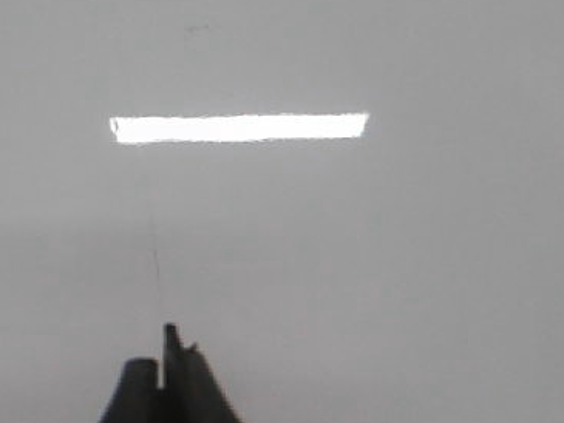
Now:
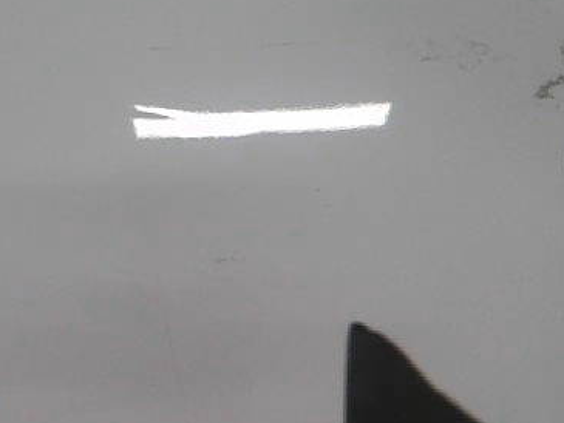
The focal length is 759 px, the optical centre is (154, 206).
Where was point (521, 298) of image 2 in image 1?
[531, 72]
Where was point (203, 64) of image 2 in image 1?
out of view
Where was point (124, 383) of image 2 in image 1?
[81, 173]
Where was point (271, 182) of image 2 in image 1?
out of view
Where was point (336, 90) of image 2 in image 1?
out of view
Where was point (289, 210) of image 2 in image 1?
out of view
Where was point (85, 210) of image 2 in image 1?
out of view
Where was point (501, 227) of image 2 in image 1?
out of view
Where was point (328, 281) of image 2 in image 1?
[314, 54]
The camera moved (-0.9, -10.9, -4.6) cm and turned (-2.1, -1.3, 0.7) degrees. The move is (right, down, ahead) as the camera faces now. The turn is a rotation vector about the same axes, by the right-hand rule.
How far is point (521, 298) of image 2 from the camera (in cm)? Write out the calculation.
Same point in image 1: (531, 72)
Lens distortion: small
With the camera's turn undone = (531, 72) rotated by (2.1, 1.3, -0.7) degrees = (554, 37)
Disparity in y = 37 - 298 = -261 px
Pixels from centre = 37 - 206 = -169 px
Depth = (focal length * move down - pixels from centre * move ahead) / disparity = (759 * (-10.9) - (-169) * (-4.6)) / (-261) = (-8273.1 - 777.4) / (-261) = -9050.5 / (-261) = 34.7 cm
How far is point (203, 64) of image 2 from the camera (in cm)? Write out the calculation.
Same point in image 1: out of view, so can't triangulate
Estimated depth: about 35.2 cm
